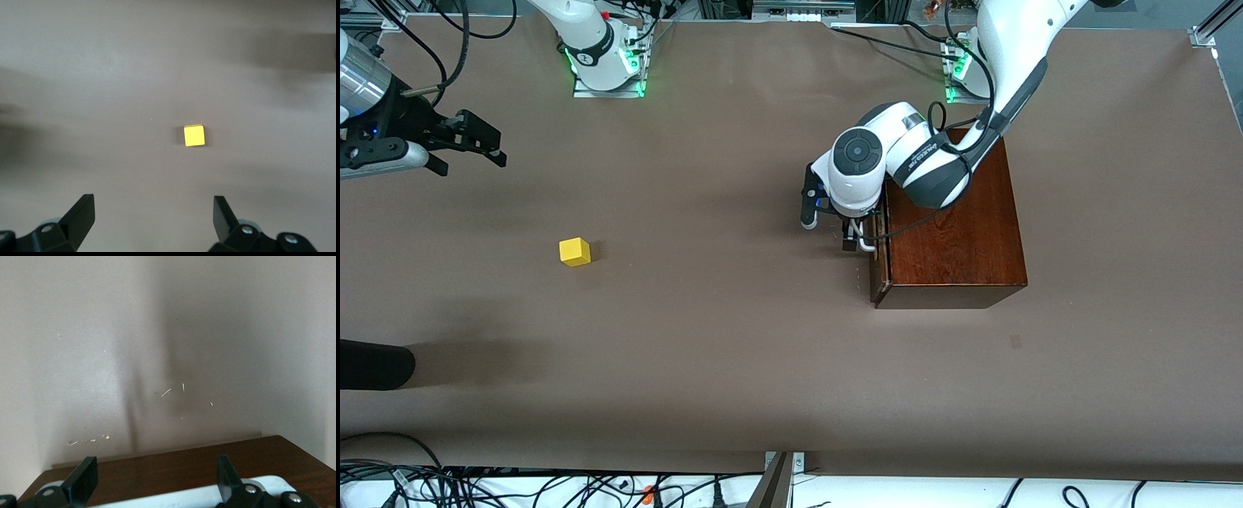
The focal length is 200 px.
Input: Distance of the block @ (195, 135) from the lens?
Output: ~0.524 m.
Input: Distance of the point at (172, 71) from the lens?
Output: ~0.566 m.
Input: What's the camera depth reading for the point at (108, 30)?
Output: ~0.572 m.
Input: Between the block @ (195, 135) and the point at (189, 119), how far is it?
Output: ~0.068 m.
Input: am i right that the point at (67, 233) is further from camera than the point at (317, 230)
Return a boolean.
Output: False
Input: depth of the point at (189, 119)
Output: ~0.575 m.
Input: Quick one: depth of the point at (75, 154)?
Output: ~0.618 m.
